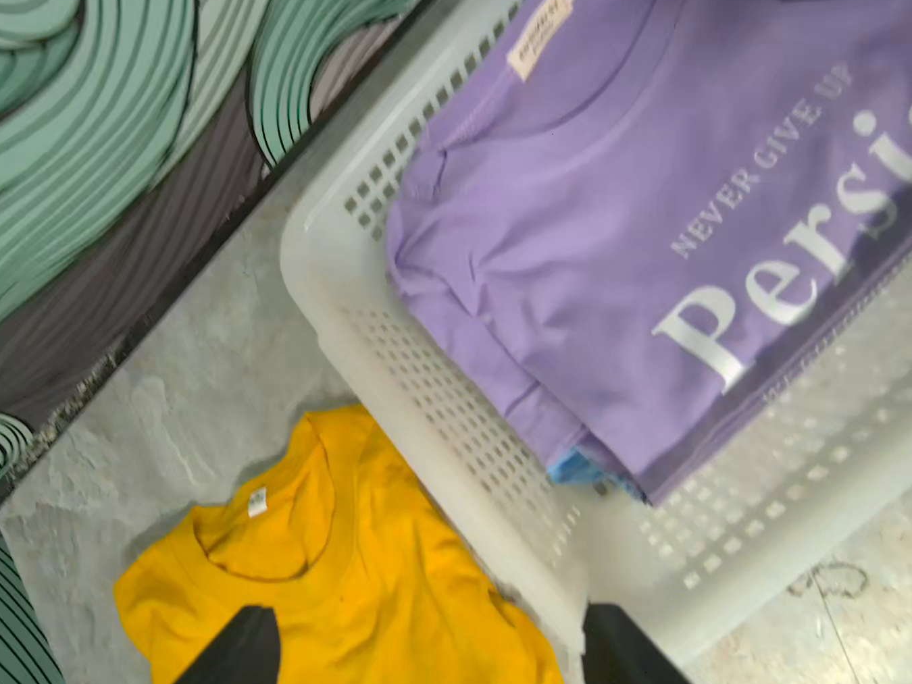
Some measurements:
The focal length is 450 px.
Is the light blue t-shirt @ (577, 465) less than 0.44 metres from where the fingers end?
1) Yes 2) No
=> 1) Yes
What about the mustard t-shirt @ (369, 610), within 0.4 metres of the jaw tips?
1) Yes 2) No
=> 1) Yes
